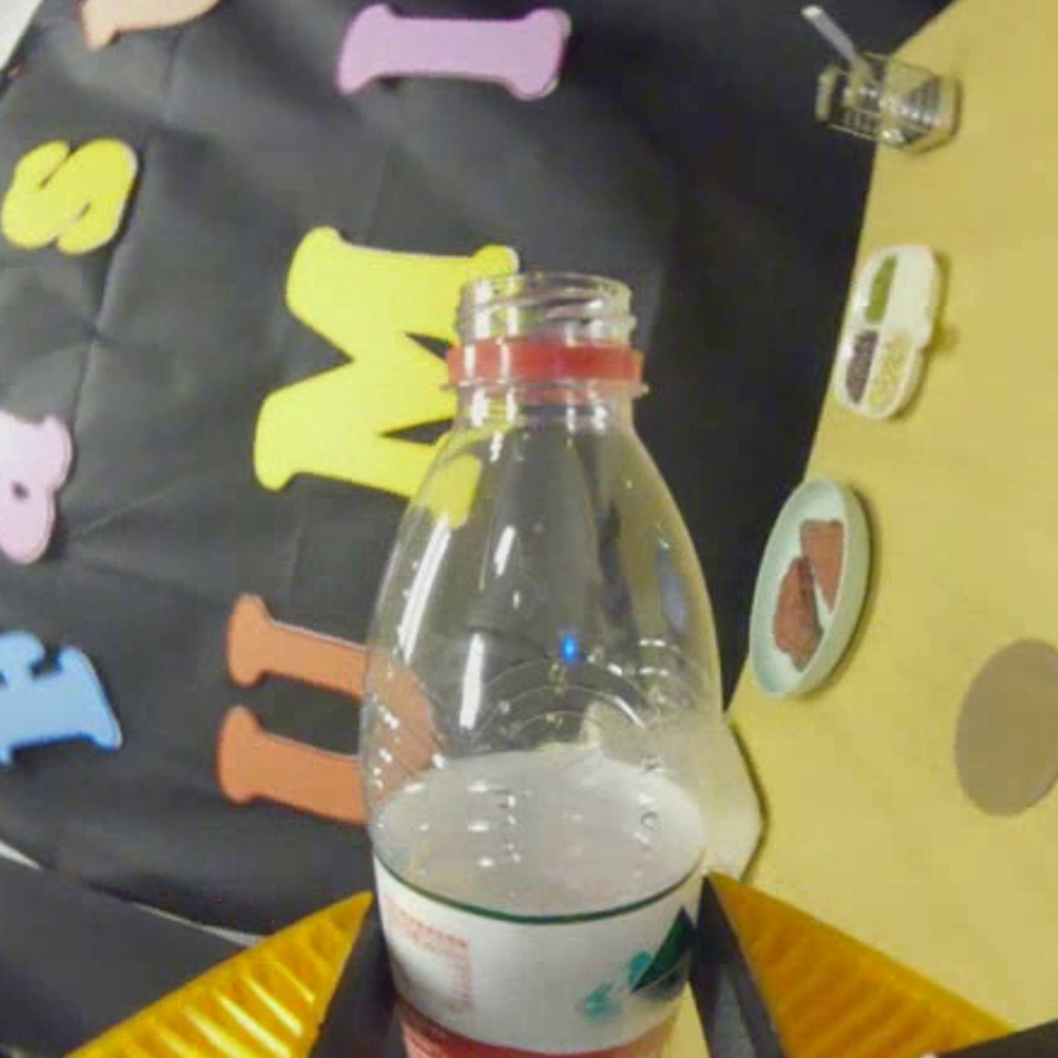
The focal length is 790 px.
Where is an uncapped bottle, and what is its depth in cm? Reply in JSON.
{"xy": [541, 748], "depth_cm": 10.4}
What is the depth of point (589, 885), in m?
0.103
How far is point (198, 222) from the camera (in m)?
0.893
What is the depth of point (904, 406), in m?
0.579
